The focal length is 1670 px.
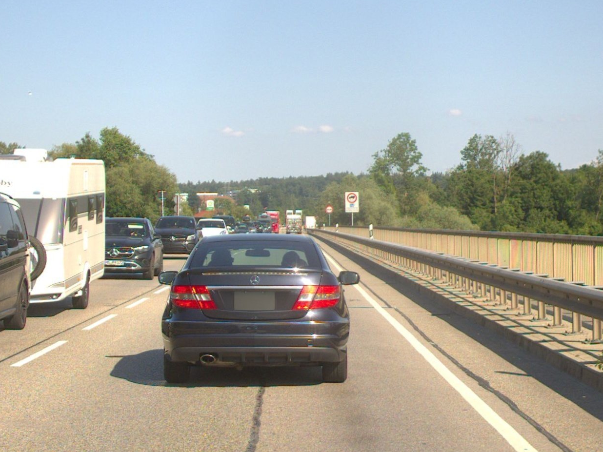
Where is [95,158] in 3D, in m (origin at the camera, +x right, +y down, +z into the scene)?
(-3.43, -1.11, 27.90)

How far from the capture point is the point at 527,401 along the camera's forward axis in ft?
43.4

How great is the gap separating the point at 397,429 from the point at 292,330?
2700mm

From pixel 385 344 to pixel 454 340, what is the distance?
3.46 feet

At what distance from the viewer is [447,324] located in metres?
22.7

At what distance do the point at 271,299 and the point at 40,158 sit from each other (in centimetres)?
1337

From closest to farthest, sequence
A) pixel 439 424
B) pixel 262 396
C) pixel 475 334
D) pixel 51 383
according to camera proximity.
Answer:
pixel 439 424 → pixel 262 396 → pixel 51 383 → pixel 475 334

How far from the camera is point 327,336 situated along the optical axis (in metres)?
14.0

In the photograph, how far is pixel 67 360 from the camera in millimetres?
17297

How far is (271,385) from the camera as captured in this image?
48.1 ft

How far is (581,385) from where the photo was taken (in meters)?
14.5

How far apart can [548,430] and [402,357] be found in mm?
6020

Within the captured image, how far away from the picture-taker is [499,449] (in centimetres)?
1047

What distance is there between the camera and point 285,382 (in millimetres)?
14734

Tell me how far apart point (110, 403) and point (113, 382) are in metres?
1.50

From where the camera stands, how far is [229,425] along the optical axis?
11.9 m

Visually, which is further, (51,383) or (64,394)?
(51,383)

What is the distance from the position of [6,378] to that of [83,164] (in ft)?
38.4

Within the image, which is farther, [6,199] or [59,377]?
[6,199]

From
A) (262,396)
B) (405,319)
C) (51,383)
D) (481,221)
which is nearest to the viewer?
(262,396)

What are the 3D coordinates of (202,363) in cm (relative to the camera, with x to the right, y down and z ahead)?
(-85, 119, 1447)

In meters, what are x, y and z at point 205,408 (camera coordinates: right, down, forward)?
(-0.75, 1.41, 12.95)
